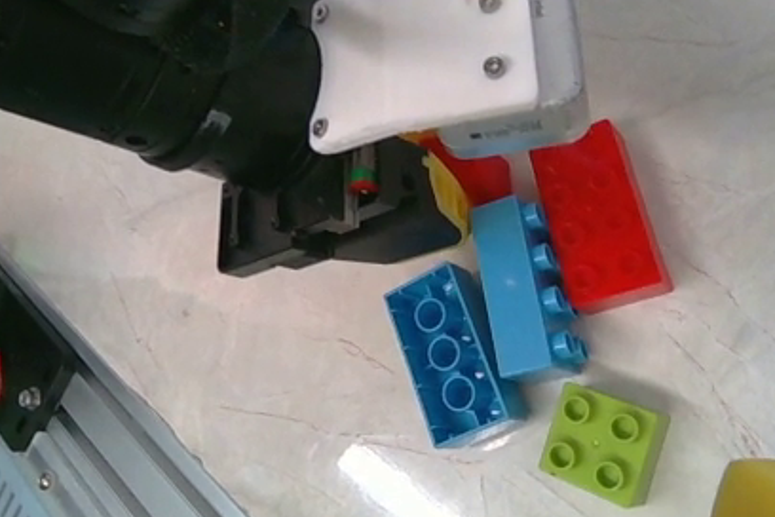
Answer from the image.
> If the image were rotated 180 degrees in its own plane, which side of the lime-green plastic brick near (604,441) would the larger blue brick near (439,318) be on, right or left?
Right.
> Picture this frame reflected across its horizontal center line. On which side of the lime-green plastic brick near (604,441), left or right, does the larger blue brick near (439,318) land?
Left.
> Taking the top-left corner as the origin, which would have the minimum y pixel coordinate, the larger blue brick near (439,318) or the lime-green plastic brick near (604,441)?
The larger blue brick.
